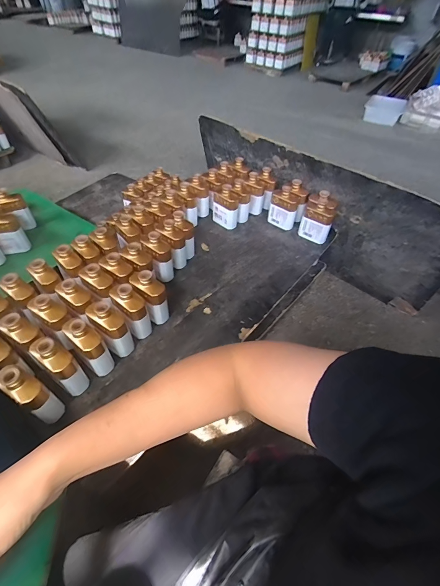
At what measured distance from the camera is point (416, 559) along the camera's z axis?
0.483 feet

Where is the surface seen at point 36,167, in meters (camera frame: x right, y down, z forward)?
(-1.269, -0.871, 2.057)

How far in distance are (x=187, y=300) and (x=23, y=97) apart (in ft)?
5.445

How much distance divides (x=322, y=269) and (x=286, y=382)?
1296mm

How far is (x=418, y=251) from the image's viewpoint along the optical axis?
1.081m

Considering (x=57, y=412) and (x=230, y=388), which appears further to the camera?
(x=57, y=412)

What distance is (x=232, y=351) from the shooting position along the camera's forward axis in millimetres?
307

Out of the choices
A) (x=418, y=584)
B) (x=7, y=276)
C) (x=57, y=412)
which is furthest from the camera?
(x=7, y=276)

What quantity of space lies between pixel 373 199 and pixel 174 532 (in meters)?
1.123

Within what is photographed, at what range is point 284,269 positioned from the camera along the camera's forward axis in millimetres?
1126

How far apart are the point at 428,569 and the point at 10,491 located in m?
0.268

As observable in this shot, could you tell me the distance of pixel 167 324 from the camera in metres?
0.943

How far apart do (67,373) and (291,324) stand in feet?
2.997

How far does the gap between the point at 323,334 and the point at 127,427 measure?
1.127 meters

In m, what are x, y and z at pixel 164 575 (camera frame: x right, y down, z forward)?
(-0.069, 0.351, 0.368)

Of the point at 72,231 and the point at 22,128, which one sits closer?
the point at 72,231

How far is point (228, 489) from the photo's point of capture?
0.441 m

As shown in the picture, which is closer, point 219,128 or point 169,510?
point 169,510

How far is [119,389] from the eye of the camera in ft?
2.595

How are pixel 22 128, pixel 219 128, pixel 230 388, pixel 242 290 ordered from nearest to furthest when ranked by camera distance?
pixel 230 388, pixel 242 290, pixel 219 128, pixel 22 128

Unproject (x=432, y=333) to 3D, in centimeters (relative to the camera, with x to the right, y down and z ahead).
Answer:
(87.8, 16.8, 122.5)

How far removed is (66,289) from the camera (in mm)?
803

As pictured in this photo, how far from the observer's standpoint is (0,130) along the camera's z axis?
6.410 feet
